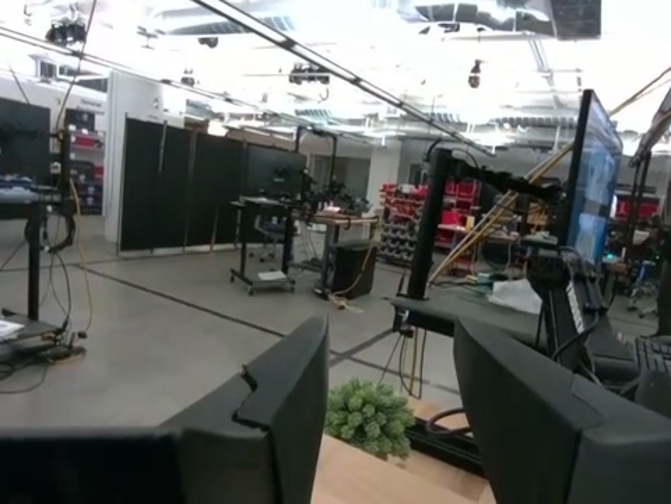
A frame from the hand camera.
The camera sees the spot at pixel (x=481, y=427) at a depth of 9 centimeters.
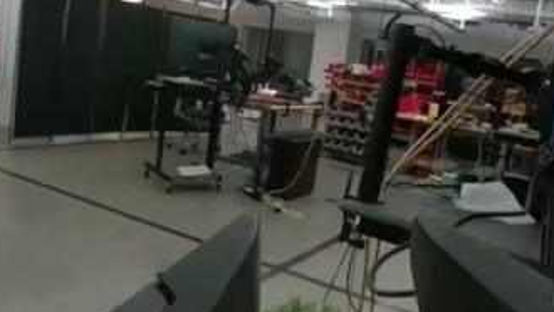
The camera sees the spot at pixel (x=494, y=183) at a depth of 123 centimeters.
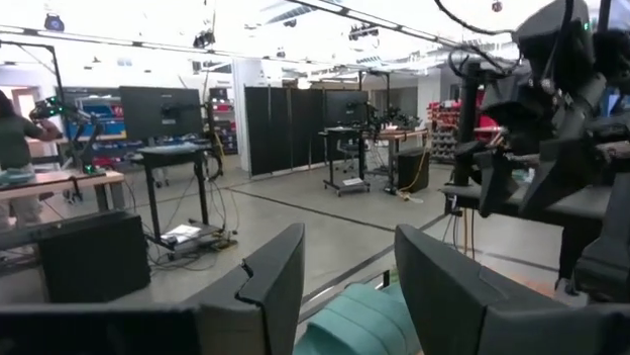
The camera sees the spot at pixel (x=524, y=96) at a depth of 32 centimeters.
